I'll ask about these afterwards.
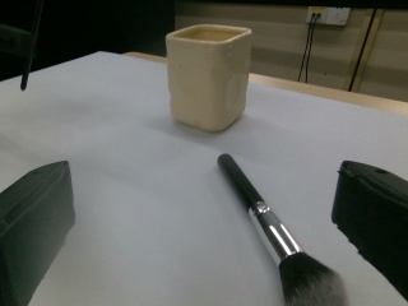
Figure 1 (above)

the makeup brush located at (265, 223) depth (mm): 201
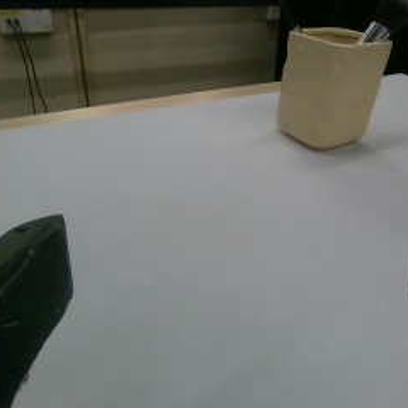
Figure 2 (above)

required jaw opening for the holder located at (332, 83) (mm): 93
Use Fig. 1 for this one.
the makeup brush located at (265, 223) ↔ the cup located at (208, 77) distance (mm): 166
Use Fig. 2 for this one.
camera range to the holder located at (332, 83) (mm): 352
